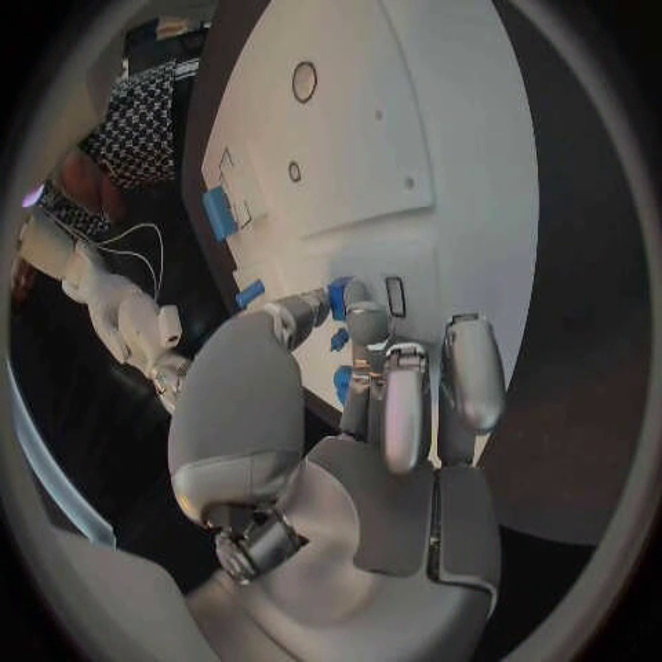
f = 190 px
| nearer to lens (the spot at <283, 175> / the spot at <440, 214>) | The spot at <440, 214>. |
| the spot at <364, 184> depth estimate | 91 millimeters. |
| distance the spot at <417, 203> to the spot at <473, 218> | 29 millimeters. |
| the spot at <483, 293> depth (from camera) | 81 millimeters. |
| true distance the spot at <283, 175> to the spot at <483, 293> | 151 millimeters. |
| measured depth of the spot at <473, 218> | 69 millimeters. |
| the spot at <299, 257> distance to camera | 167 millimeters. |
